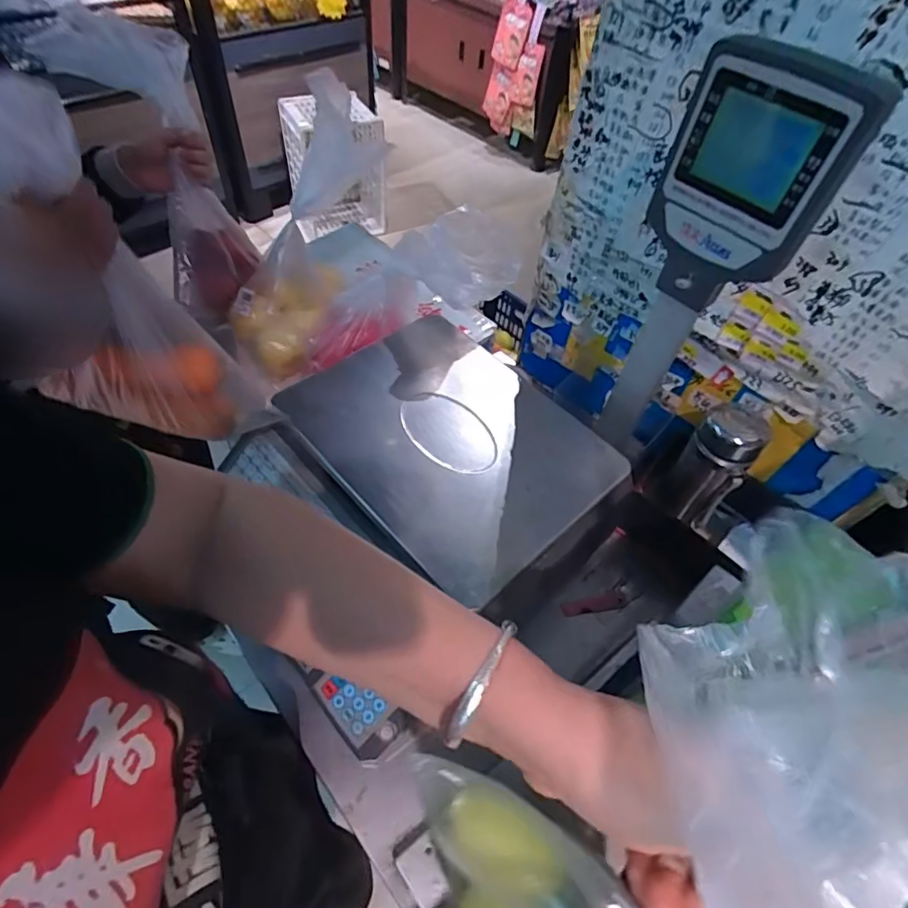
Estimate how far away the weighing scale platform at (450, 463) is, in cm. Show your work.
Endpoints: (354, 353), (544, 555)
Physical size ≈ 31.3 cm
Size in pixels = √((544 - 354)² + (555 - 353)²) = 277 px
Focal length ≈ 530 px
Depth = focal length × physical size / size in pixels = 530 × 31.3 / 277 = 59.9 cm
